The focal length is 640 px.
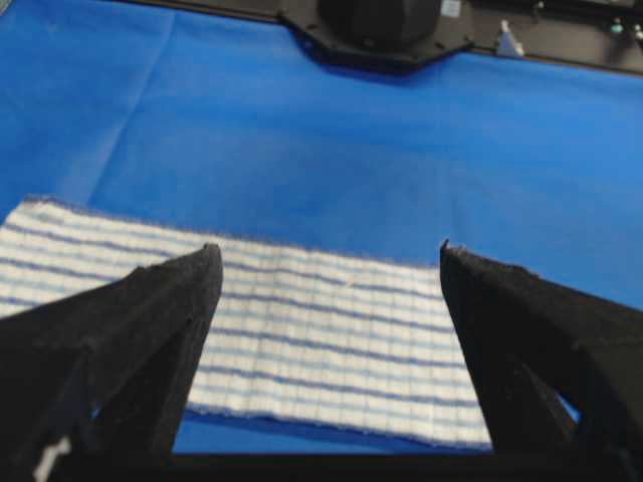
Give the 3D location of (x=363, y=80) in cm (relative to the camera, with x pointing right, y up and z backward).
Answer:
(5.2, 15.2, -62.3)

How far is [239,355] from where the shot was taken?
382 mm

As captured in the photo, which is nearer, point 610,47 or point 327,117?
point 327,117

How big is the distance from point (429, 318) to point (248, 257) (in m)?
0.127

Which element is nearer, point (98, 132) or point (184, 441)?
point (184, 441)

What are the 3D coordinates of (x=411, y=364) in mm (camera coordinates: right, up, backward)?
(62, -78, -392)

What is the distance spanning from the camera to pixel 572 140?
588 millimetres

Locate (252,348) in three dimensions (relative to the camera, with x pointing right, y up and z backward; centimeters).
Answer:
(-3.5, -6.8, -38.7)

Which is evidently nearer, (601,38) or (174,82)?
(174,82)

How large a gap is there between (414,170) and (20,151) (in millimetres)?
318

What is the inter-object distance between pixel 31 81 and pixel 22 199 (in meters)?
0.156

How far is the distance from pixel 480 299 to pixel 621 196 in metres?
0.472

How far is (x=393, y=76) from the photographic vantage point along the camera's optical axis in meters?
0.633

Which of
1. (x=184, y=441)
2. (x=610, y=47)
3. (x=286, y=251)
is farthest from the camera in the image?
(x=610, y=47)

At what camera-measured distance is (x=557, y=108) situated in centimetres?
62.1

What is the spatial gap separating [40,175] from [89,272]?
11.1 cm

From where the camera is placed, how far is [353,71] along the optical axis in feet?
2.073

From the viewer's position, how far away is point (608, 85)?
66.0 cm

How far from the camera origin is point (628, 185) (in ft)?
1.803

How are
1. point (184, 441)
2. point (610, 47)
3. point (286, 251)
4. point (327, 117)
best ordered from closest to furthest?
point (184, 441), point (286, 251), point (327, 117), point (610, 47)

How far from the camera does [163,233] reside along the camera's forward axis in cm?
45.7

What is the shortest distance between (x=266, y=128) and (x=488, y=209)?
200 millimetres

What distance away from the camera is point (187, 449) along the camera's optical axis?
0.351 metres
